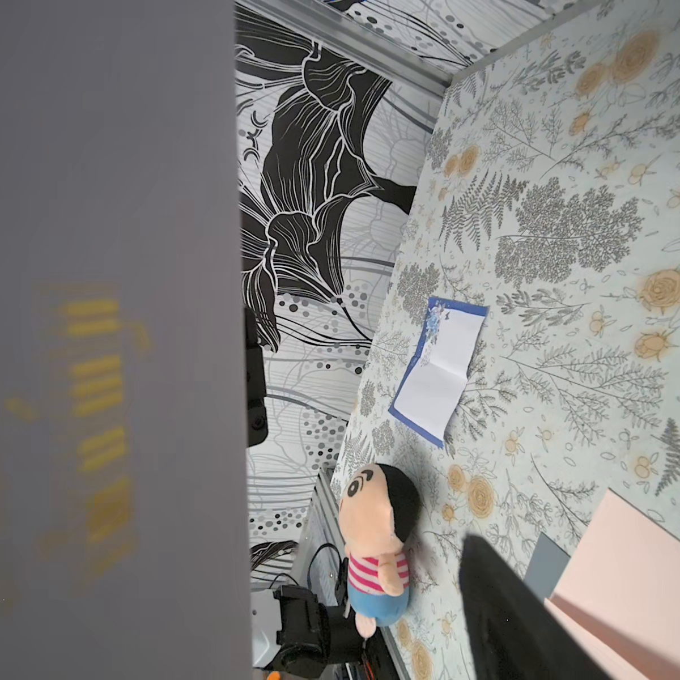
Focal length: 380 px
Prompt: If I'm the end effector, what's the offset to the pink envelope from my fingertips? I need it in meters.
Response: right 0.211, down 0.164 and forward 0.076

